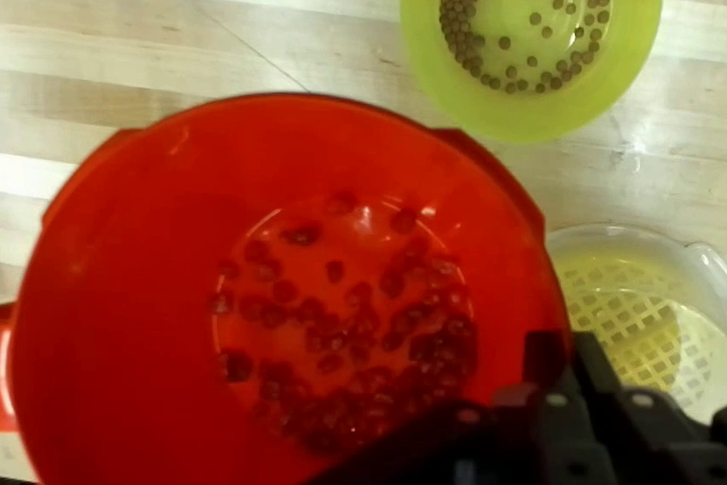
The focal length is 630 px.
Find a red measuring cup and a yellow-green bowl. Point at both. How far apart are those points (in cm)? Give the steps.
Red measuring cup: at (79, 364), depth ≈ 17.3 cm
Yellow-green bowl: at (526, 115), depth ≈ 33.3 cm
Offset in the image plane ≈ 18.4 cm
Depth offset = 33.3 - 17.3 = 16.0 cm
Straight-line distance = sqrt(offset in the image plane^2 + depth offset^2) = sqrt(18.4^2 + 16.0^2) = 24.4 cm
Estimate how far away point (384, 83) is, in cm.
35.5
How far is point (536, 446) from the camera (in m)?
0.105
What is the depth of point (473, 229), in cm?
18.4
